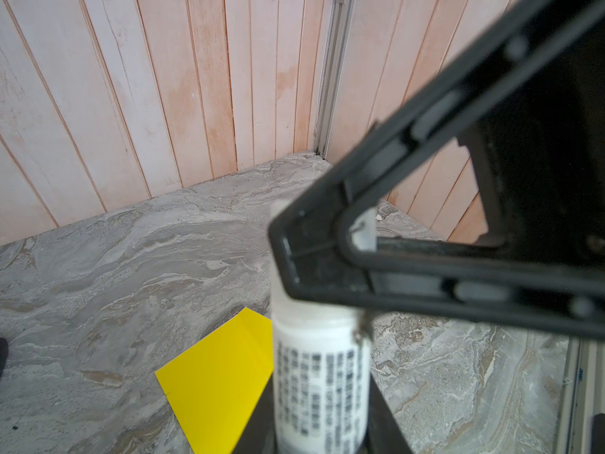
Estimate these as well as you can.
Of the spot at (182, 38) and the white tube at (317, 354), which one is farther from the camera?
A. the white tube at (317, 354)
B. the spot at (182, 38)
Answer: B. the spot at (182, 38)
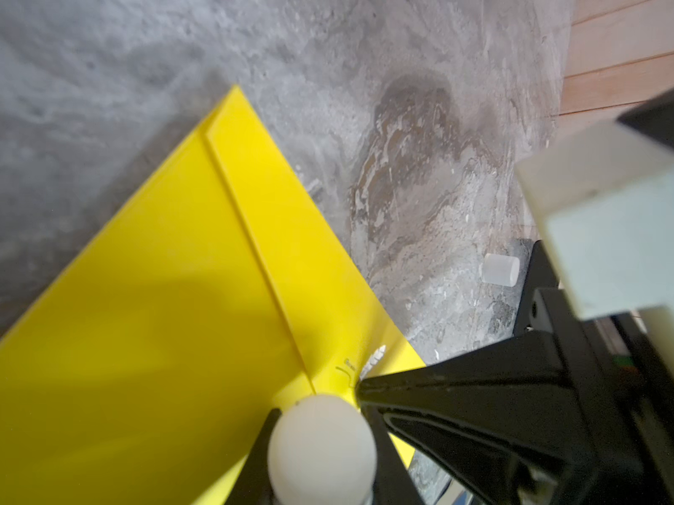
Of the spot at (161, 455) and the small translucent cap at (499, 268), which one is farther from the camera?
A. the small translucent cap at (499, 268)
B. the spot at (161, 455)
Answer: A. the small translucent cap at (499, 268)
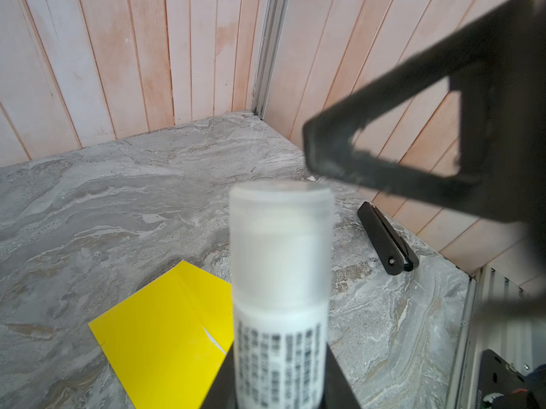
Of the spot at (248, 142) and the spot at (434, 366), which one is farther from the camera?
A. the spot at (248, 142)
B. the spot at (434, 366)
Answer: A. the spot at (248, 142)
